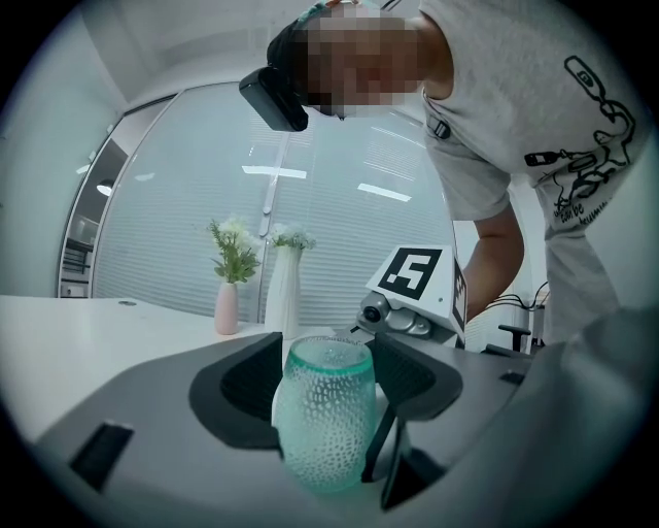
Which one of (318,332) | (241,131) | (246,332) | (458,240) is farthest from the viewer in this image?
(458,240)

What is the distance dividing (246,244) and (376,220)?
1.892ft

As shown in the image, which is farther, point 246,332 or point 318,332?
point 318,332

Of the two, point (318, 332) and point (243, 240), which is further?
point (318, 332)

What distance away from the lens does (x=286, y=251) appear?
1.300 ft

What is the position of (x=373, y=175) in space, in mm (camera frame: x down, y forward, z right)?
(-466, 767, 237)

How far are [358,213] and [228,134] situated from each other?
843 millimetres

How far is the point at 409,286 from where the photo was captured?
0.127m

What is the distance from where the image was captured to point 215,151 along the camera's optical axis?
59.1cm

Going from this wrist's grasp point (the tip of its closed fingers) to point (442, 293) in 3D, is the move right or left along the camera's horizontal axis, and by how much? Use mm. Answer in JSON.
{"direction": "right", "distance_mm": 76}

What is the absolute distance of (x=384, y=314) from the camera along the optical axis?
13.8 centimetres

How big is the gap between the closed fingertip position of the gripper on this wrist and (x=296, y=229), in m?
0.335

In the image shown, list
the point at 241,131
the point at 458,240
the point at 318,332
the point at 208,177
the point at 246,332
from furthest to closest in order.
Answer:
1. the point at 458,240
2. the point at 241,131
3. the point at 208,177
4. the point at 318,332
5. the point at 246,332

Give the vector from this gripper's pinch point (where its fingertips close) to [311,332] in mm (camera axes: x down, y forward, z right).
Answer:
(177, 366, -67)

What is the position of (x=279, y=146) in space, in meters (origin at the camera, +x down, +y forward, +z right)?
(-0.586, 0.670, -0.256)

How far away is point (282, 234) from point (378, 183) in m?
0.643

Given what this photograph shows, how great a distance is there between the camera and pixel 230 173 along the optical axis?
1.954 feet

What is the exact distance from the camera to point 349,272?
0.643 m

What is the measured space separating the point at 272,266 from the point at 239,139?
714mm

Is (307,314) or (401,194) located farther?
(401,194)

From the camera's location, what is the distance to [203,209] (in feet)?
1.795

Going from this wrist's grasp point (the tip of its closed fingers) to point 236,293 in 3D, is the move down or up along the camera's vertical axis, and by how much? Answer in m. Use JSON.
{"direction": "down", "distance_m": 0.029}

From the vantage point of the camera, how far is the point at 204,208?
1.799ft

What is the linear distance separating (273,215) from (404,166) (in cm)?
84.7

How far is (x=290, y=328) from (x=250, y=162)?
0.748 m

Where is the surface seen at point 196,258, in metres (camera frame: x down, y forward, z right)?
(-0.013, 0.514, -0.538)

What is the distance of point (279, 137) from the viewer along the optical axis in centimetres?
67.9
